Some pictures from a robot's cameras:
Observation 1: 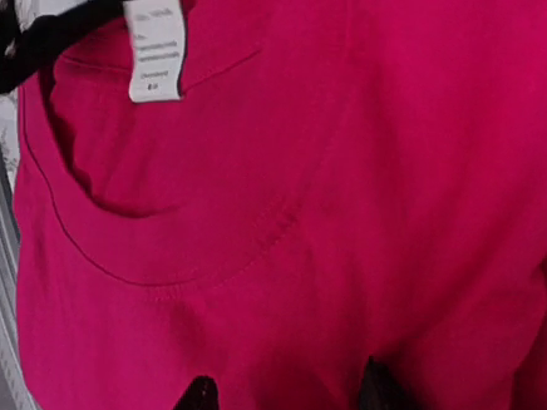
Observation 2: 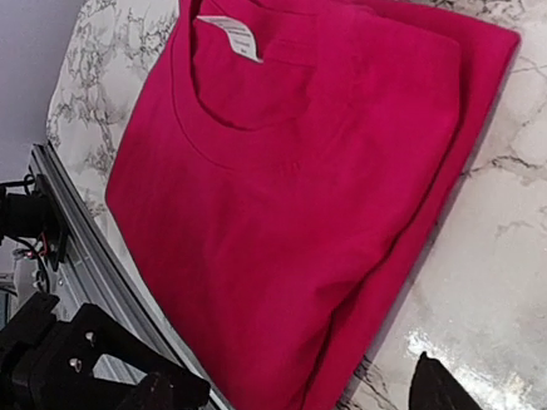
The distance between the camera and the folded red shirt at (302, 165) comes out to 0.198 metres.
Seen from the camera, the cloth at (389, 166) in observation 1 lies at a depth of 0.094 metres.
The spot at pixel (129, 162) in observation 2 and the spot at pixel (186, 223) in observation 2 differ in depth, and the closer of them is the spot at pixel (186, 223) in observation 2.
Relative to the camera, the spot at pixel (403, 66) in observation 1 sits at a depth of 0.092 metres.
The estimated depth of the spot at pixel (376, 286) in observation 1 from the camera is 0.095 metres.
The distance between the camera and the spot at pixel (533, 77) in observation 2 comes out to 0.141 metres.
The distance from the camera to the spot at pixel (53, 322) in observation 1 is 0.174 metres.
